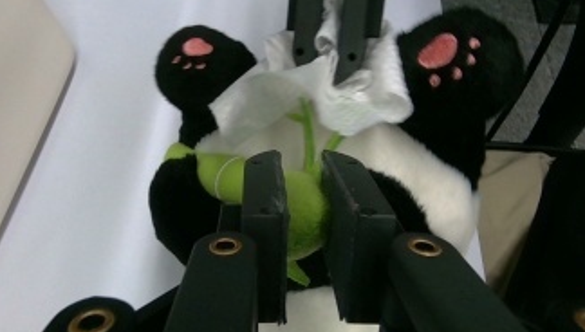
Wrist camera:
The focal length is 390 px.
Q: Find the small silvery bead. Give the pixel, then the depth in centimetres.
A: I don't see the small silvery bead anywhere in the frame.
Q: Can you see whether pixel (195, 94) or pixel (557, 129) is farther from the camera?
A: pixel (557, 129)
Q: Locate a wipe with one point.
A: (352, 98)
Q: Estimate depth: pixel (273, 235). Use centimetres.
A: 7.8 cm
